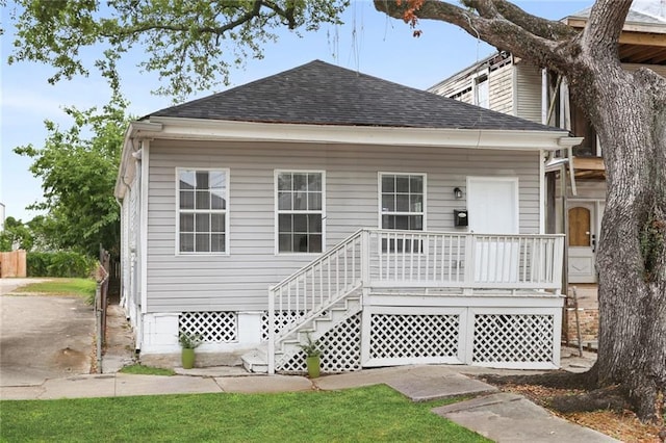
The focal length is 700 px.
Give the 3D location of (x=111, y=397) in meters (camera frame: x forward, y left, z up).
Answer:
(8.05, 2.54, -2.02)

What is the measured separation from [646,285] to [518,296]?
319 centimetres

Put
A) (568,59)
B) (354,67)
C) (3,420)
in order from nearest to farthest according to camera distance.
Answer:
1. (3,420)
2. (568,59)
3. (354,67)

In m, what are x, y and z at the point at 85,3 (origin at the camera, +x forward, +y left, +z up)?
(14.28, 5.03, 4.44)

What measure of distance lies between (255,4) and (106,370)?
30.9ft

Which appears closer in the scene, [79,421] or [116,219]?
[79,421]

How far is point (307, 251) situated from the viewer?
11.5 m

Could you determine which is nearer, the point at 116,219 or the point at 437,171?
the point at 437,171

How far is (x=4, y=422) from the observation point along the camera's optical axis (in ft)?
22.3

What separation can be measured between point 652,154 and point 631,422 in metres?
3.00

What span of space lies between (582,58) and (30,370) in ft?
27.6

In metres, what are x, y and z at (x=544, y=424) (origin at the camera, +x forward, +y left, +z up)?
(6.71, -2.03, -1.95)

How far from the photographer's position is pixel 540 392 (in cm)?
826

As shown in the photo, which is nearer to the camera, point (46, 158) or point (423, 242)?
point (423, 242)

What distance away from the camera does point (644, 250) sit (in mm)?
7879

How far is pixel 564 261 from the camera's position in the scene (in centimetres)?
1416

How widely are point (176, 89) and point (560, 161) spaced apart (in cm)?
1070

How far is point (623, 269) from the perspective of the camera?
25.7 feet

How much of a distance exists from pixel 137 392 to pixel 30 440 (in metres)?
2.23

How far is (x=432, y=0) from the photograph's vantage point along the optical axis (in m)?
9.43

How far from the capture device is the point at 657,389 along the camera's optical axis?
7504 millimetres

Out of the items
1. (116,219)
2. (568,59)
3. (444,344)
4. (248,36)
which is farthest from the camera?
(116,219)

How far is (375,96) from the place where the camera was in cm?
1292
